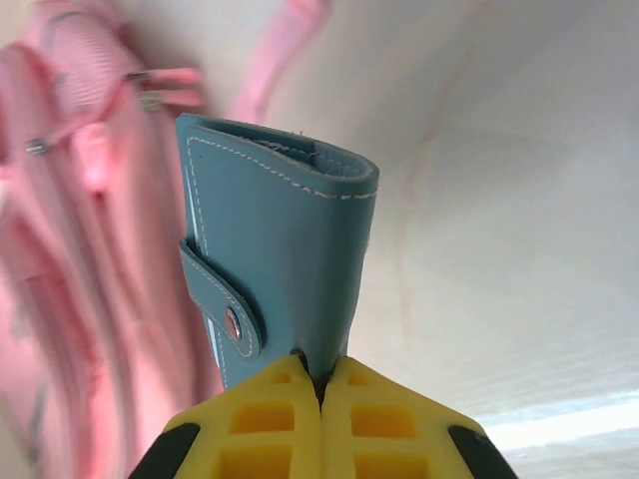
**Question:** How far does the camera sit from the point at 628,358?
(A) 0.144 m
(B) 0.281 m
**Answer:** A

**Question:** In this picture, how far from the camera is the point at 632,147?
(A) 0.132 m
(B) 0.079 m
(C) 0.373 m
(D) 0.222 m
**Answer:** A

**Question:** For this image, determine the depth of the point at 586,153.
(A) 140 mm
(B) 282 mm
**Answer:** A

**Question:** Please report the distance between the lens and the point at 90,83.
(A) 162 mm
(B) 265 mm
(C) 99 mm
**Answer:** B

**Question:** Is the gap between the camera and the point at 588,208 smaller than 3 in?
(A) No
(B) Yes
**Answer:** A

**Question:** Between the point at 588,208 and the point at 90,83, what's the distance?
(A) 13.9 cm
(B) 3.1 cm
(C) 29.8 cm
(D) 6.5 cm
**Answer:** C

